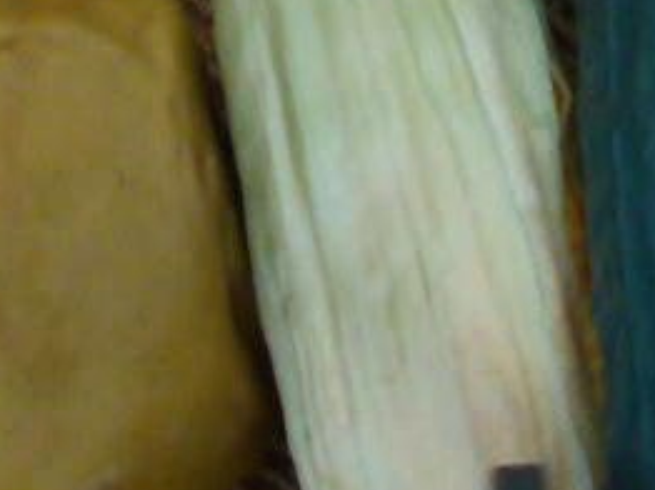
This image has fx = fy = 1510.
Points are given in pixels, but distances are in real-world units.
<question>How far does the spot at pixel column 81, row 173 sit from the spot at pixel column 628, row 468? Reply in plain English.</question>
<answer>My estimate is 8.8 cm.</answer>
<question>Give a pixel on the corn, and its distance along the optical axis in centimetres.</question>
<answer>column 386, row 196, 21.4 cm</answer>
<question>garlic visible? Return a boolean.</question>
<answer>False</answer>
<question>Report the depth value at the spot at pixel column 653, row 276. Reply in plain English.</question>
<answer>Approximately 19.4 cm.</answer>
